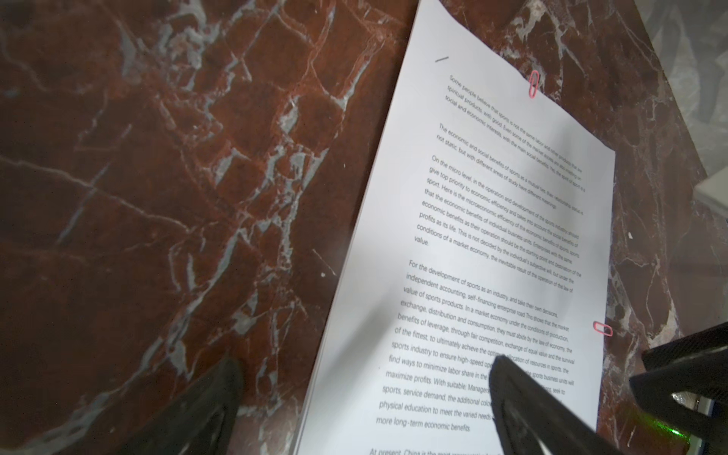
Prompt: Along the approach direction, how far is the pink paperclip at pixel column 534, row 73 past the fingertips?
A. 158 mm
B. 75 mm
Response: A

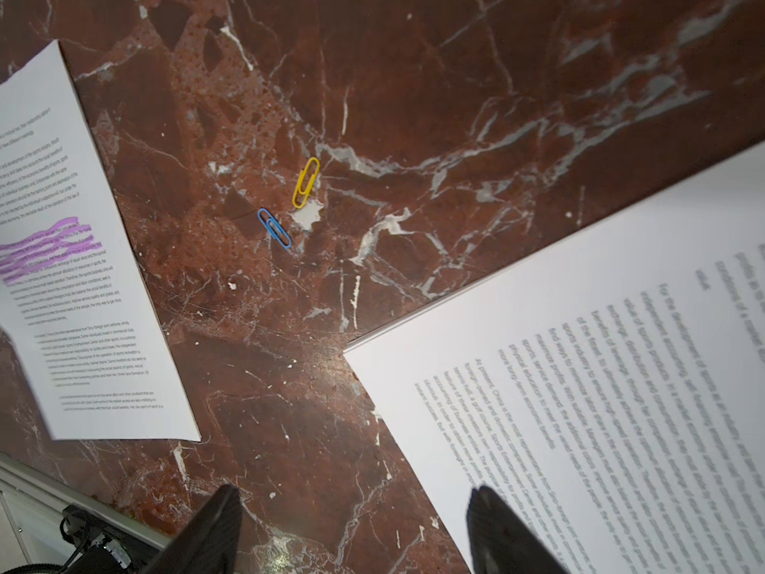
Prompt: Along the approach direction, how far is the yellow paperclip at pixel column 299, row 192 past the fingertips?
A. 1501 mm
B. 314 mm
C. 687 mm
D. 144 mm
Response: D

